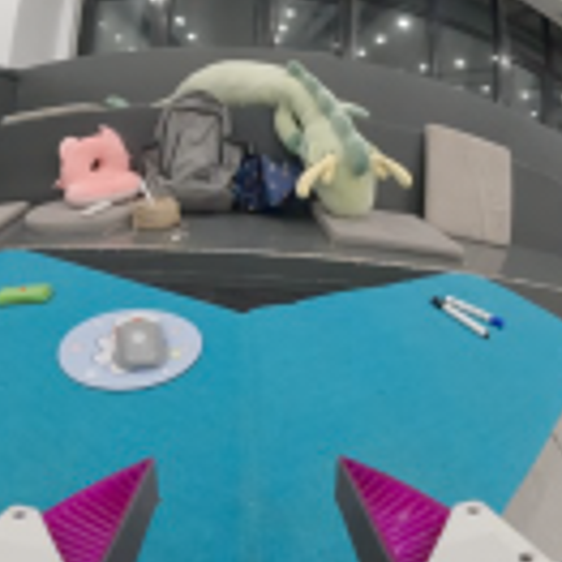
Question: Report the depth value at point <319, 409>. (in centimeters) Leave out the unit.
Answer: 39.9

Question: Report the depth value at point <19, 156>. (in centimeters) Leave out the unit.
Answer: 121.9

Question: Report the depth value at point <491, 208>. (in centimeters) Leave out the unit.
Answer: 145.4

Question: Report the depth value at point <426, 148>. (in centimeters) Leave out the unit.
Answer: 141.1

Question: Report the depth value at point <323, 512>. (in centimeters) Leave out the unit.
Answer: 26.9

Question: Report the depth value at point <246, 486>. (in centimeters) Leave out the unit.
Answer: 28.8

